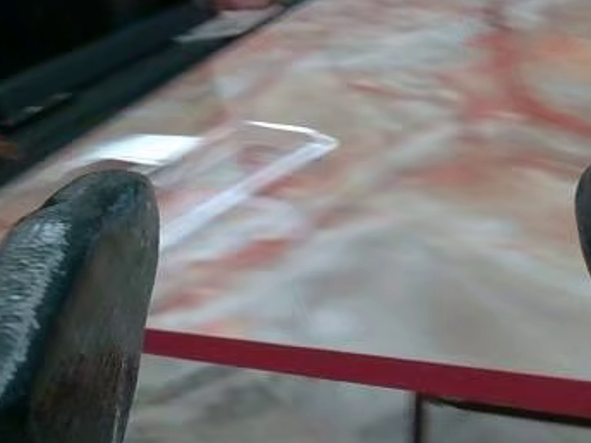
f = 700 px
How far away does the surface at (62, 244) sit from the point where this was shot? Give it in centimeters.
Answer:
Roughly 7.0cm.
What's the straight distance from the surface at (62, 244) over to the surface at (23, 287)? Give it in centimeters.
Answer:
About 0.7cm.
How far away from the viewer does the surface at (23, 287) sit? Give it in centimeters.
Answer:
I'd estimate 6.3cm.
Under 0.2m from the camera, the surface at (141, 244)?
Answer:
yep
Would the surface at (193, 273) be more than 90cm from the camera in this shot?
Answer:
nope
